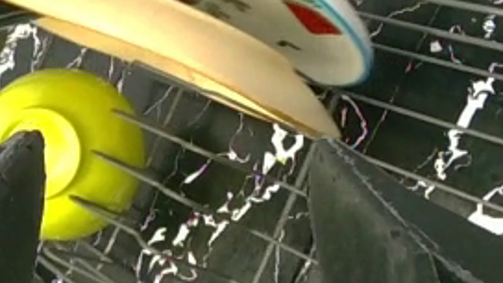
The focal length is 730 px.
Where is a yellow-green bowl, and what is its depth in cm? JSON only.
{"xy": [63, 141], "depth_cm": 42.8}
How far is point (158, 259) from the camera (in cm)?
46.6
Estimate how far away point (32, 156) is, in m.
0.14
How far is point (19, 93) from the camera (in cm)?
44.8
